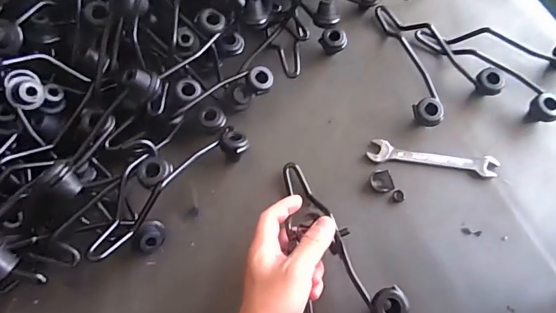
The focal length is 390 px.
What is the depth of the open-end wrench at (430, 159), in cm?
45.5
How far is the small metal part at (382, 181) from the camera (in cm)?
44.8
